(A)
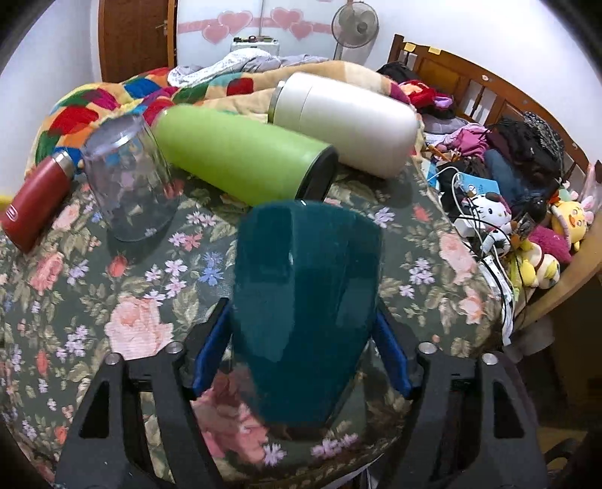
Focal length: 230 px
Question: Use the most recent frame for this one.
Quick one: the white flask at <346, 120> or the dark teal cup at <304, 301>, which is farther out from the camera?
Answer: white flask

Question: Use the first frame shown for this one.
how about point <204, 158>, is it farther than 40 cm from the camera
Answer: no

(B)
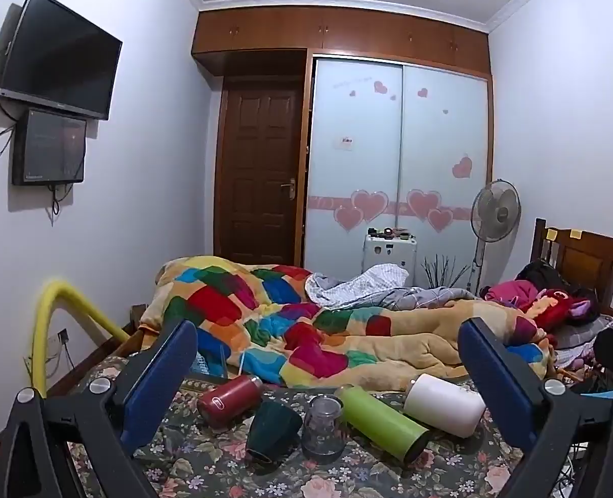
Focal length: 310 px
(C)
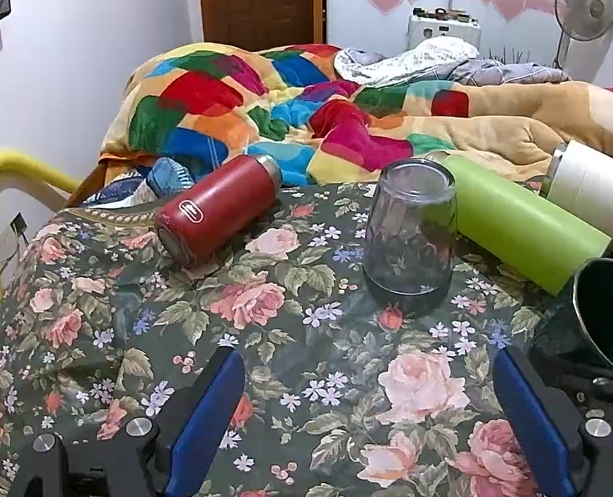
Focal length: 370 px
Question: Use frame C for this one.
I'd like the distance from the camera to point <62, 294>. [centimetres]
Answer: 36.6

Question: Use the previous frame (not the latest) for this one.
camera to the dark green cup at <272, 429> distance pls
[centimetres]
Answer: 40.8

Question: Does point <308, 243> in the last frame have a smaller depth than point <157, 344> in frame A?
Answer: no

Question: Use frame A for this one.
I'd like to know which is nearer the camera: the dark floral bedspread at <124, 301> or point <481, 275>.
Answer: dark floral bedspread at <124, 301>

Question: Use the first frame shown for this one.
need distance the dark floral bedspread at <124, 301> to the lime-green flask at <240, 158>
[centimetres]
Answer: 13.0

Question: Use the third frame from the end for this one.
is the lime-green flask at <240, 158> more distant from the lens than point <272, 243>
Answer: yes

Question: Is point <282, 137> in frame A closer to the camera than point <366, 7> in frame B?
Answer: yes

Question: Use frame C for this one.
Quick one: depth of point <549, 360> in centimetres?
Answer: 14.6

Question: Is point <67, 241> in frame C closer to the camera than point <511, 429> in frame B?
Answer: no

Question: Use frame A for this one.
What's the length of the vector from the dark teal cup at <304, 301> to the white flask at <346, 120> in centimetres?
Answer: 16.9

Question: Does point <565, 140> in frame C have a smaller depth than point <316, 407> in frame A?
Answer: no

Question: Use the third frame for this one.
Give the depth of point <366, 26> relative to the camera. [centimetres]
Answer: 183.9

